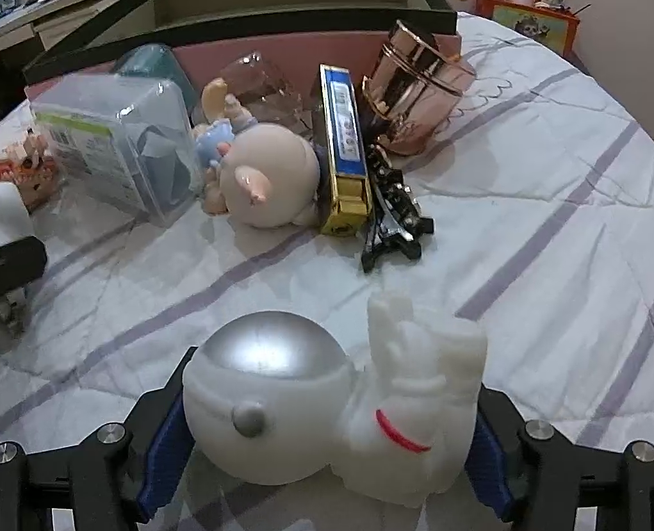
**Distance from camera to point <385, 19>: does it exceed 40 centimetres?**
Nope

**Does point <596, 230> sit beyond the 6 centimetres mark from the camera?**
Yep

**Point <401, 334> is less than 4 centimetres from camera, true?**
Nope

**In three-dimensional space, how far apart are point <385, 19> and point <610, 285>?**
16.0 centimetres

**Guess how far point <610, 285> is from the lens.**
12.6 centimetres

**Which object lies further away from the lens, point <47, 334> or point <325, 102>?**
Point <325, 102>

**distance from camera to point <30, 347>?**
12.2 centimetres

